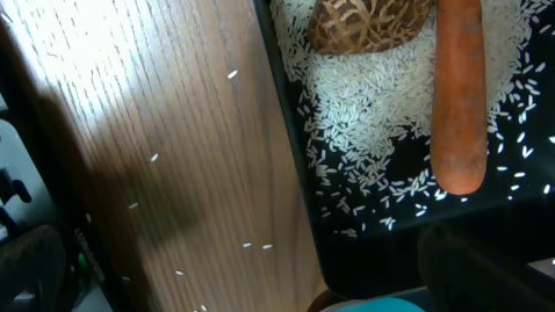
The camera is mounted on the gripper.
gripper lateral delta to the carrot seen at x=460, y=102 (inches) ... right: 4
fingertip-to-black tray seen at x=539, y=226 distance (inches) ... 10
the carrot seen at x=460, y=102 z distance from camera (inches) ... 8
